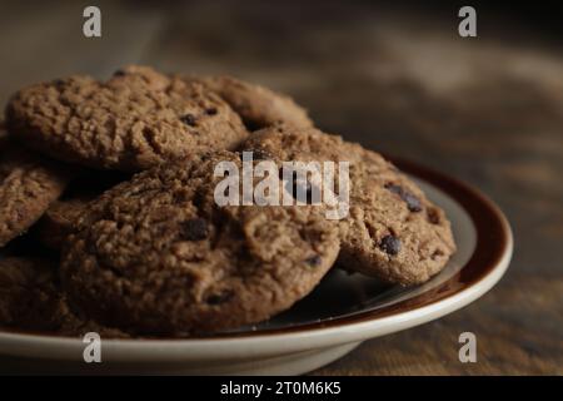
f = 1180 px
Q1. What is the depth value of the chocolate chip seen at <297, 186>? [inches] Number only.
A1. 10.8

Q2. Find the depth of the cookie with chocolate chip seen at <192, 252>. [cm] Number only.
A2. 26.4

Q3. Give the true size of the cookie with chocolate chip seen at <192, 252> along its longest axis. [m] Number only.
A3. 0.062

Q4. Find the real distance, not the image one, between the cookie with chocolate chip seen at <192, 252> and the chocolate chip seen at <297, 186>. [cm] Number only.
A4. 3.0

